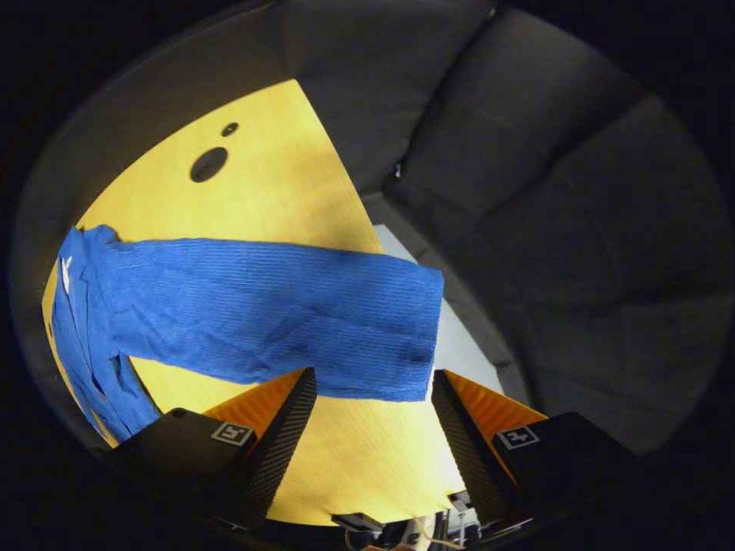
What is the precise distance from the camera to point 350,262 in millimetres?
197

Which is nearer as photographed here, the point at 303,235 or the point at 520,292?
the point at 303,235

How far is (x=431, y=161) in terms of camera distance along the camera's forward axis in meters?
0.578

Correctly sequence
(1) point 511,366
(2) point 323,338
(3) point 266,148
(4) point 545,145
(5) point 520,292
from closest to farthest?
(2) point 323,338, (3) point 266,148, (4) point 545,145, (5) point 520,292, (1) point 511,366

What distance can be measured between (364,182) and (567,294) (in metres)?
0.748

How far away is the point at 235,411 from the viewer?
0.081m

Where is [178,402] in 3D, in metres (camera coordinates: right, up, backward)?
(-0.226, -0.169, -0.187)

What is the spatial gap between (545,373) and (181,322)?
93.8cm

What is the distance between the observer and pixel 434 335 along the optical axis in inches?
7.07

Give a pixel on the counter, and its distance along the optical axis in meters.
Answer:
[256, 184], 0.214 meters

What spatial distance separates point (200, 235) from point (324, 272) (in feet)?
0.477

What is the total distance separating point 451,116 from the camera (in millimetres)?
415

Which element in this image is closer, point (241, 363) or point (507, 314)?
point (241, 363)

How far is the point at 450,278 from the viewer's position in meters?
0.825

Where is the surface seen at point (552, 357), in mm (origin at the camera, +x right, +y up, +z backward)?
(576, -284, -559)

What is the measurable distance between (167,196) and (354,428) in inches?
14.12

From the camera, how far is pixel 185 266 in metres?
0.204

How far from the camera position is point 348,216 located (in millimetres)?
212
